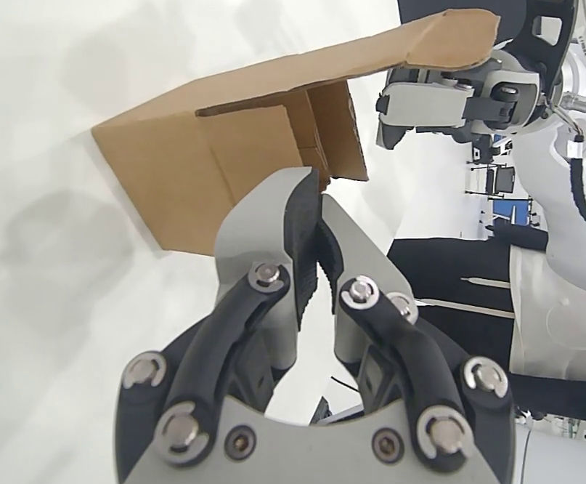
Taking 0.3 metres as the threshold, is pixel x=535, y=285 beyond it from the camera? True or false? true
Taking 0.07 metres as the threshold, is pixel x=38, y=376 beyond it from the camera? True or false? true
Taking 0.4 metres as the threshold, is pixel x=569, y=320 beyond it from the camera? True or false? true
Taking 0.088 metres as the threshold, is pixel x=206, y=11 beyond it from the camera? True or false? true
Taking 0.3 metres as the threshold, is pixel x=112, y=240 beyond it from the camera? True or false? false
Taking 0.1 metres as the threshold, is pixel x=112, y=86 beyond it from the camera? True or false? true
